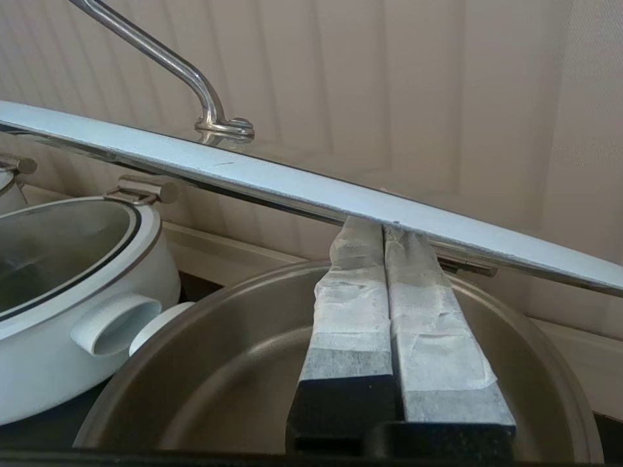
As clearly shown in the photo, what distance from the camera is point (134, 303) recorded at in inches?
17.45

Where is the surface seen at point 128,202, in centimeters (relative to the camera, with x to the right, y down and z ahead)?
(-24.7, -4.1, 58.5)

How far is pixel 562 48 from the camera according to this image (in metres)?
0.30

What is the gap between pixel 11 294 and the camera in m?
0.57

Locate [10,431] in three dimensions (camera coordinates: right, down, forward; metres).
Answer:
(-0.306, 0.202, 0.448)

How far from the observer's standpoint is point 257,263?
0.62m

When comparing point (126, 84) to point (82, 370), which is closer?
point (82, 370)

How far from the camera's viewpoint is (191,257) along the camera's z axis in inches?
26.61

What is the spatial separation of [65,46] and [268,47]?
0.41 metres

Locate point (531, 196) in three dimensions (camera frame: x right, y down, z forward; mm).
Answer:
(203, -34, 368)

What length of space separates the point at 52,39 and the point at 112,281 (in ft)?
1.57

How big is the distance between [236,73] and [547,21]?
0.34 m

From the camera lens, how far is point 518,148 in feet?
1.17

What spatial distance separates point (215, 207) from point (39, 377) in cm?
32.0

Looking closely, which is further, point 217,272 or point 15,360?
point 217,272

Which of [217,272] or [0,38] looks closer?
[217,272]

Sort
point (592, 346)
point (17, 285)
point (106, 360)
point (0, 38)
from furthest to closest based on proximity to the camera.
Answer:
point (0, 38) → point (17, 285) → point (106, 360) → point (592, 346)

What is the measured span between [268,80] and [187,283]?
314 millimetres

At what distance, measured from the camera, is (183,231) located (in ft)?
2.40

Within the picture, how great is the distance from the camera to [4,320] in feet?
1.34

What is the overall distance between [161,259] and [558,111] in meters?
0.45

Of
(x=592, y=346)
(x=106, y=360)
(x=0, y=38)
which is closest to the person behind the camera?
(x=592, y=346)

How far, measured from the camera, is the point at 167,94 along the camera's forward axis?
0.60m
